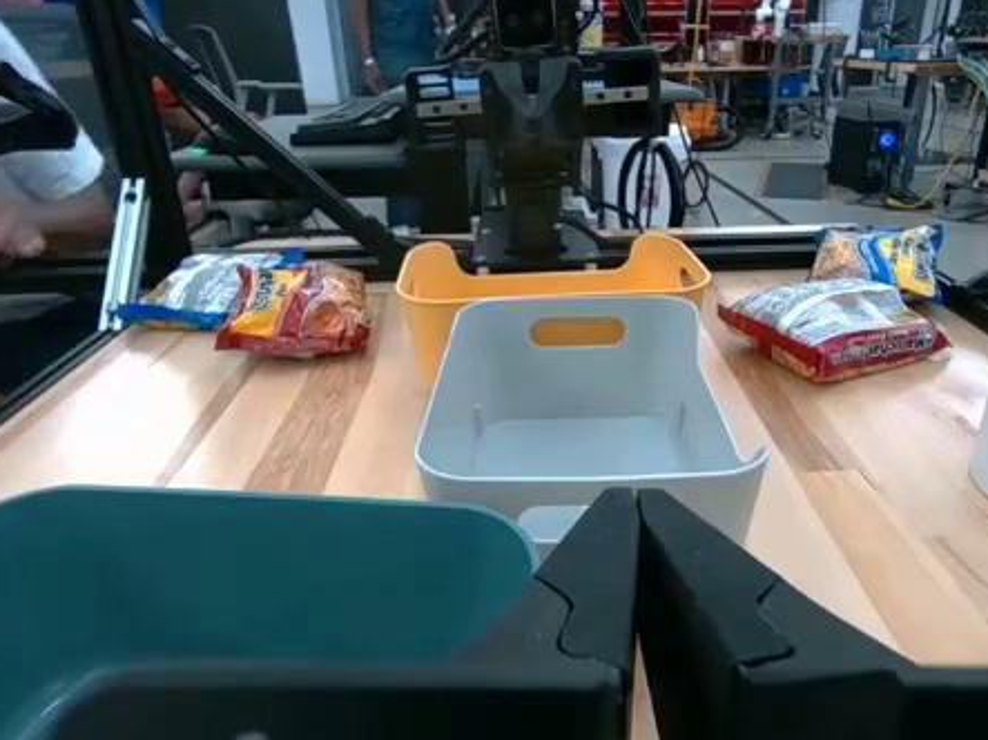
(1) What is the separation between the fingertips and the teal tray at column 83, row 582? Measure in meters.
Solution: approx. 0.269 meters
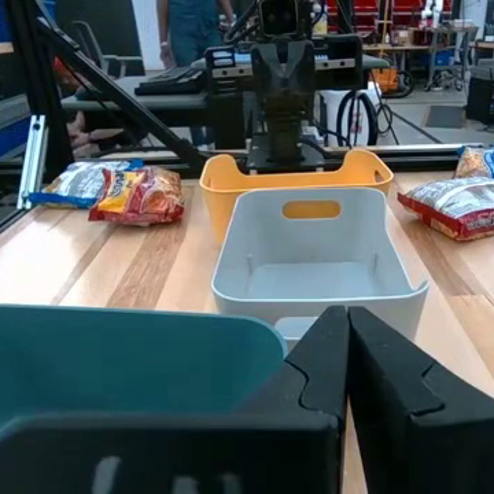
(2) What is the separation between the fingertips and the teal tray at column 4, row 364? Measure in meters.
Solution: approx. 0.270 meters
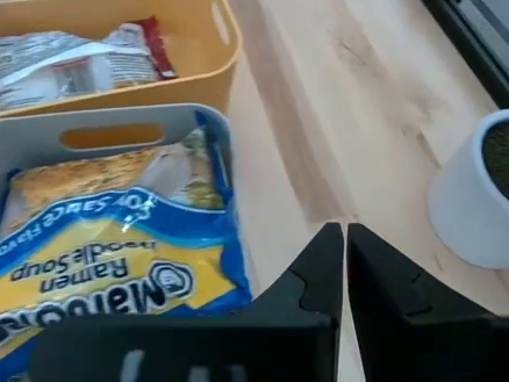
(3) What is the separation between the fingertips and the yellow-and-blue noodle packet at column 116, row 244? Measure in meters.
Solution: approx. 0.114 meters
